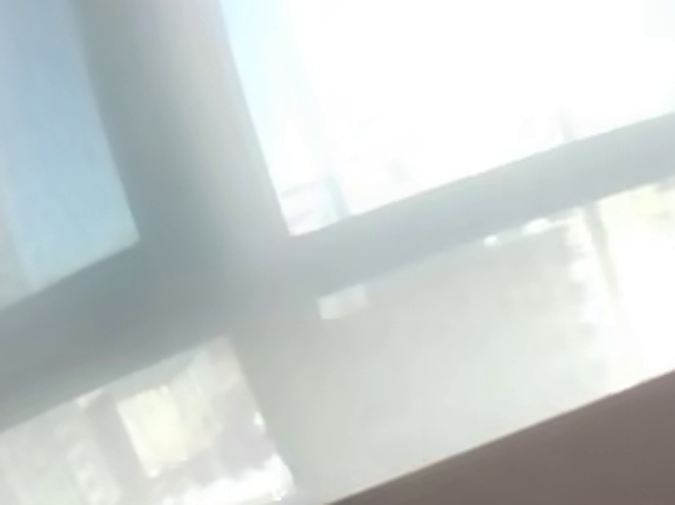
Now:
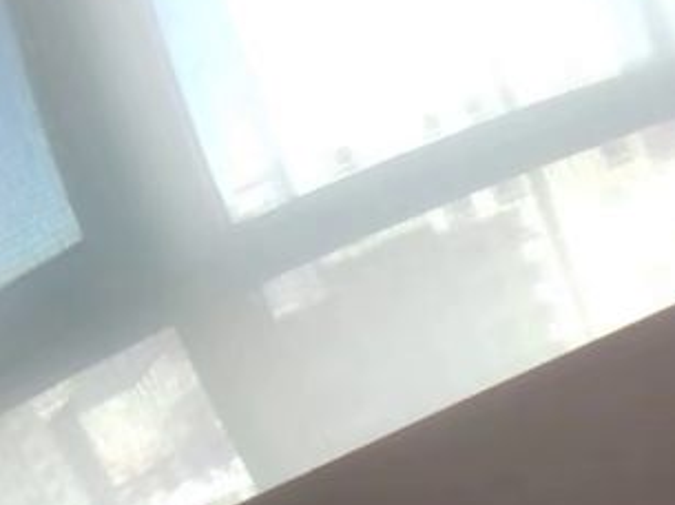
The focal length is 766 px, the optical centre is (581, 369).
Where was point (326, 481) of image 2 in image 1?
[369, 499]
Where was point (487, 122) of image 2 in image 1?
[549, 150]
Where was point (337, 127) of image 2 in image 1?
[399, 145]
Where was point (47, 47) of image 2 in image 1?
[112, 45]
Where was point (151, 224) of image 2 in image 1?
[207, 229]
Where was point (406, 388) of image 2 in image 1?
[452, 409]
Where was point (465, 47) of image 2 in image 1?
[531, 73]
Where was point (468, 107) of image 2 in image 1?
[530, 133]
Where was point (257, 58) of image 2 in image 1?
[323, 71]
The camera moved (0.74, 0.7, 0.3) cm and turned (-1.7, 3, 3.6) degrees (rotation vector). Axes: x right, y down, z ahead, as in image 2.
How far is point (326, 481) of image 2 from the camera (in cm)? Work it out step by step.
Same point in image 1: (369, 499)
Lens distortion: too large to triangulate
Estimated depth ≈ 48.1 cm
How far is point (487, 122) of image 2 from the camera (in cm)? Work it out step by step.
Same point in image 1: (549, 150)
Lens distortion: too large to triangulate
Estimated depth ≈ 67.2 cm
